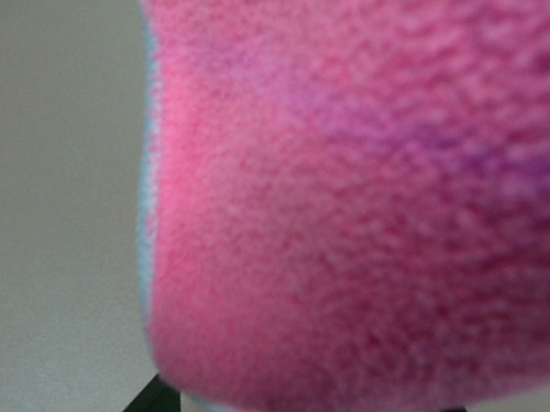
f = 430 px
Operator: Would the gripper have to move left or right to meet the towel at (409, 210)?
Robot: right
